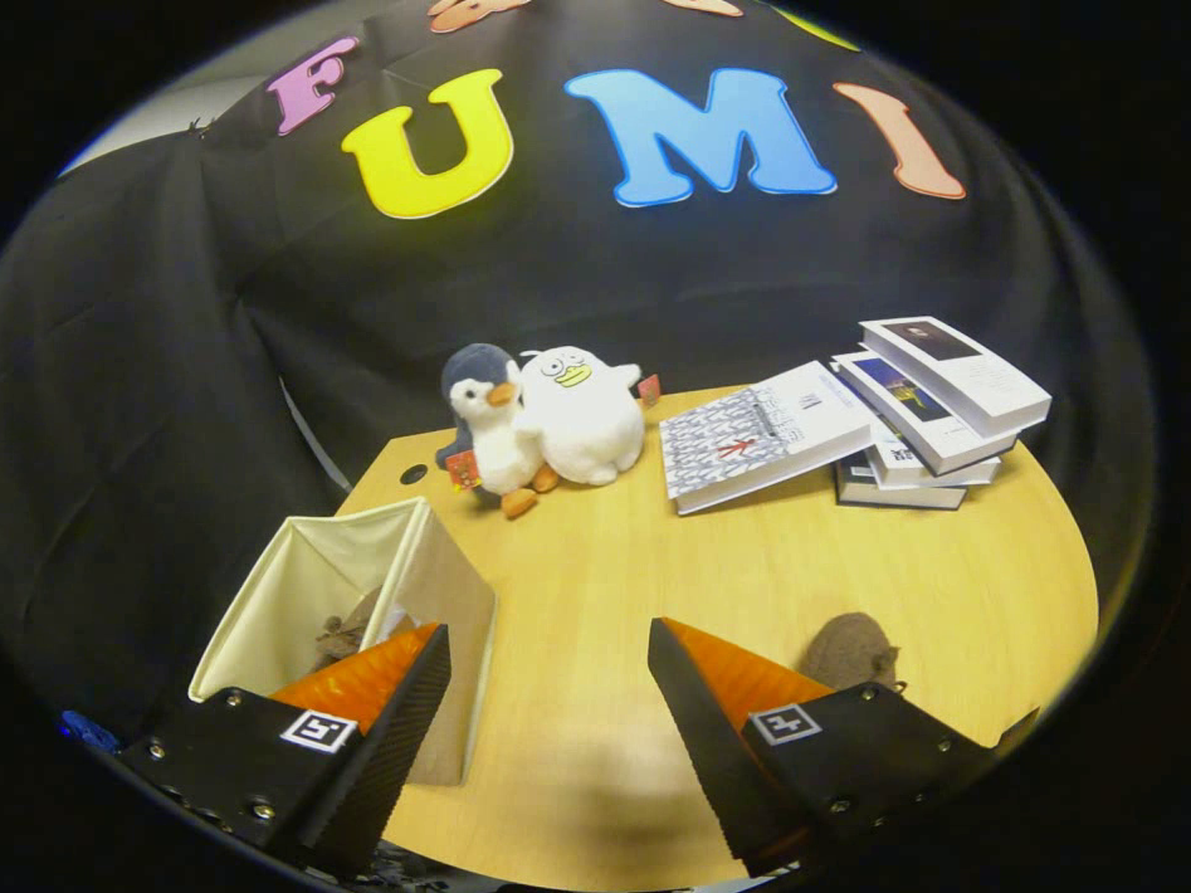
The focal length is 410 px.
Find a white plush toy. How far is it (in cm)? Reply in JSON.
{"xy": [584, 416], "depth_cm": 48.2}
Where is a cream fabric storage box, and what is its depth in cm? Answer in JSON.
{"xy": [382, 549], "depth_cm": 38.0}
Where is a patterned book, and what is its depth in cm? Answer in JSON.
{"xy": [764, 435], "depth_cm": 41.4}
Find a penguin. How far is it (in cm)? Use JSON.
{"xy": [478, 372], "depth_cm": 46.1}
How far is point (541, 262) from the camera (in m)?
0.563
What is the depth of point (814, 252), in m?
0.424
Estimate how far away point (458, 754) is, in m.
0.273
